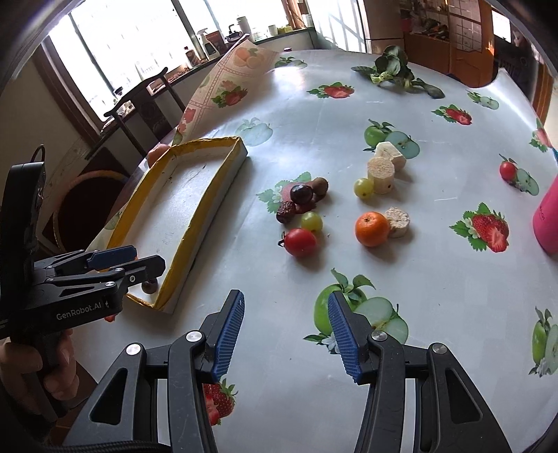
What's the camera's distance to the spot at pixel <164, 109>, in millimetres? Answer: Around 984 mm.
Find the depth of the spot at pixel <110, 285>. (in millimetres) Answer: Around 97 mm.
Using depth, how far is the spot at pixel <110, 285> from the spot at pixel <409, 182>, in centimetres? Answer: Around 32 cm.
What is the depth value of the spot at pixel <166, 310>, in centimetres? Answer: Around 22 cm.
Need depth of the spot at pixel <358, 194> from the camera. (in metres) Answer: Around 0.24 m.
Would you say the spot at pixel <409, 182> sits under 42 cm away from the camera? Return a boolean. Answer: True
